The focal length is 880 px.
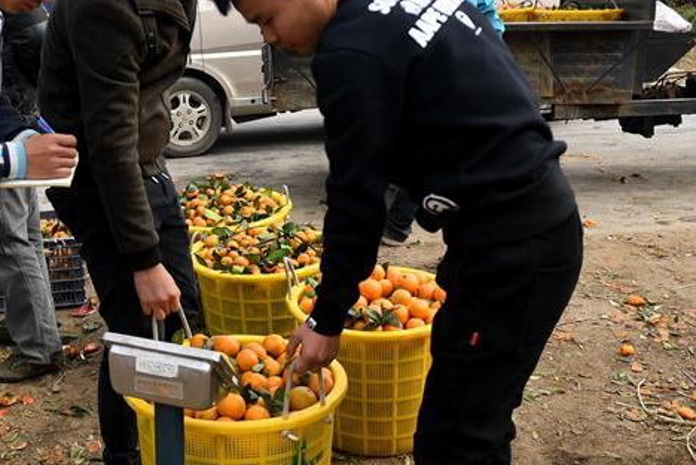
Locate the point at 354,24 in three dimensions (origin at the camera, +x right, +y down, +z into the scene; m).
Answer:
(0.01, -0.53, 2.25)

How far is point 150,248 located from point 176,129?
23.2 ft

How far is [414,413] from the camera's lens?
12.6 feet

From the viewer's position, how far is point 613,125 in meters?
12.4

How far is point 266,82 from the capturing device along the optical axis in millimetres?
7888

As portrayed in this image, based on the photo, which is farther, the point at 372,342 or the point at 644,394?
the point at 644,394

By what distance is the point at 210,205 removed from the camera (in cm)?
565

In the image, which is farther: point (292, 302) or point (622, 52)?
point (622, 52)

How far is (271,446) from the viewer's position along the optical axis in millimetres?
2756

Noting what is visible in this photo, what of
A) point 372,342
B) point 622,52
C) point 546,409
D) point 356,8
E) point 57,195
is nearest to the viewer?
point 356,8

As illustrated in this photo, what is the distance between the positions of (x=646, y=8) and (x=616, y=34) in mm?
381

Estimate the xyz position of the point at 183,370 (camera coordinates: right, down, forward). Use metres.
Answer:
(-0.44, 0.37, 2.32)

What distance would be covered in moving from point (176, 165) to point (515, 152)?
751cm

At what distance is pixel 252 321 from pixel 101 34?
84.9 inches

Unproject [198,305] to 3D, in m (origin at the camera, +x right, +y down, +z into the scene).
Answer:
(-0.60, 0.29, 3.46)

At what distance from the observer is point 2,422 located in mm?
4162

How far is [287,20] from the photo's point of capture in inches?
92.2

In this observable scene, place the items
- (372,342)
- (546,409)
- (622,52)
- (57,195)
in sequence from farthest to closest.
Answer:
(622,52) > (546,409) > (372,342) > (57,195)

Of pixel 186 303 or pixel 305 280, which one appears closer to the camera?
pixel 186 303

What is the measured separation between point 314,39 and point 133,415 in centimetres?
179

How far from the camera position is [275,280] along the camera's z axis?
4.30m

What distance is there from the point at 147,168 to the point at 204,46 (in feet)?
21.1

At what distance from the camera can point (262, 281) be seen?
433cm
